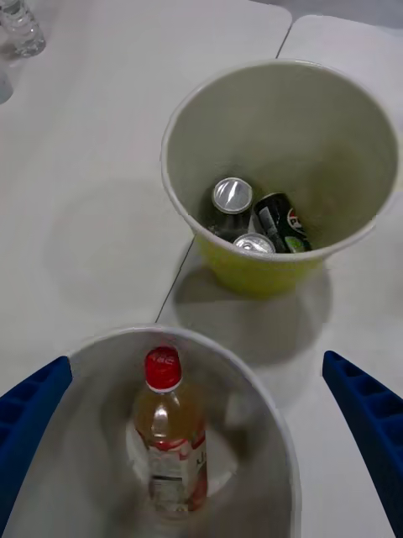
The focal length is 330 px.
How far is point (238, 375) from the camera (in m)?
0.263
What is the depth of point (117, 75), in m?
0.657
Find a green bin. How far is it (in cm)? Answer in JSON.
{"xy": [253, 274], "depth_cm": 33.3}
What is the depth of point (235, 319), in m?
0.472
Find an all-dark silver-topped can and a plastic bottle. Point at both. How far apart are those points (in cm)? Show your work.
All-dark silver-topped can: pixel (230, 197), depth ≈ 42.0 cm
Plastic bottle: pixel (172, 437), depth ≈ 29.7 cm
Offset across the image ≈ 25.1 cm
Depth offset = 42.0 − 29.7 = 12.3 cm
Distance = √(offset across the image² + depth offset²) = √(25.1² + 12.3²) = 28.0 cm
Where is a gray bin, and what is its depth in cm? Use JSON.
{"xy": [268, 420], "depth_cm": 24.6}
